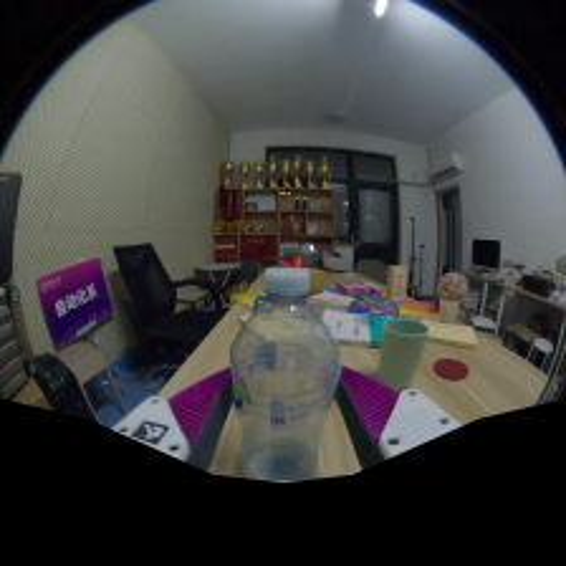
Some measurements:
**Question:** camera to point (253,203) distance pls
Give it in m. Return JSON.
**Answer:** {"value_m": 3.28}

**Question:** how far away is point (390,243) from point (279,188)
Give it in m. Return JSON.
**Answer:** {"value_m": 2.10}

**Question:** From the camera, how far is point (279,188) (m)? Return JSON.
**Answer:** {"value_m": 3.16}

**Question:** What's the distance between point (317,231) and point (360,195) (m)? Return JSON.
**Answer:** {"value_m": 1.03}

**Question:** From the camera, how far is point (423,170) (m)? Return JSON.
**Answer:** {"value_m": 3.16}

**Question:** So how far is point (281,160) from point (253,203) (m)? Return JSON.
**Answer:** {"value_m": 0.92}

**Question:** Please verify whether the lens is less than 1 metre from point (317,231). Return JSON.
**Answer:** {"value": false}

